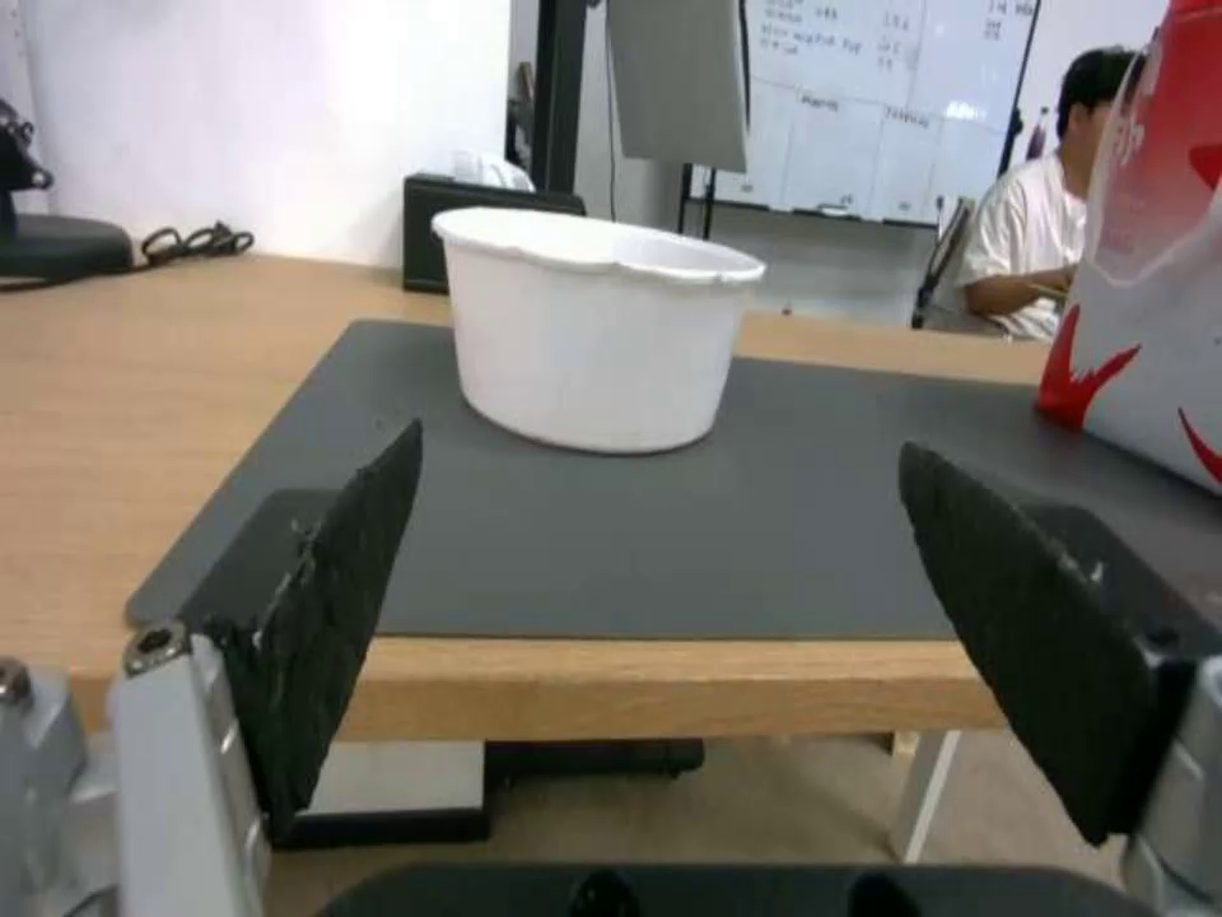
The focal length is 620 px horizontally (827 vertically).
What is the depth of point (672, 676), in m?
0.249
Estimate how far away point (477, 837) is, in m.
1.099
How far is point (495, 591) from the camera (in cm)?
26.9
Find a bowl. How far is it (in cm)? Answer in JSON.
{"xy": [600, 330], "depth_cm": 35.8}
